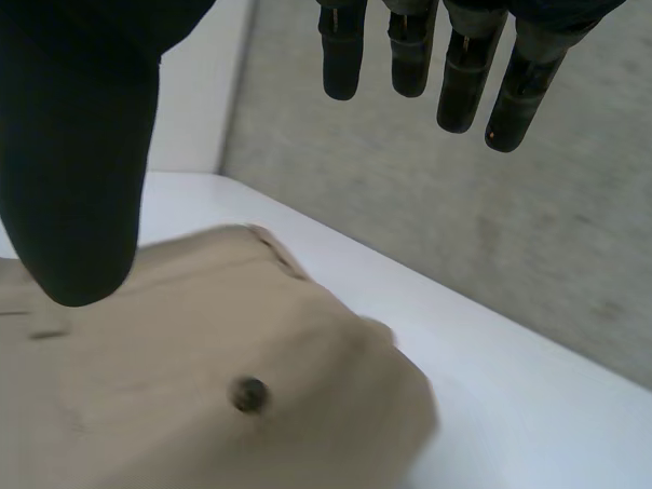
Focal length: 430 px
Is the surface at column 415, row 473 nearer than 6 inches to the camera or not? Write 1 for yes and 0 for no. -> 0
Is the surface at column 231, row 15 nearer than 60 inches to the camera or not? Write 1 for yes and 0 for no. -> 1
Is the surface at column 399, row 307 nearer than 40 inches to the camera or not? Write 1 for yes and 0 for no. -> 1
Is the surface at column 412, row 341 nearer than 8 inches to the camera or not? Write 1 for yes and 0 for no. -> 0
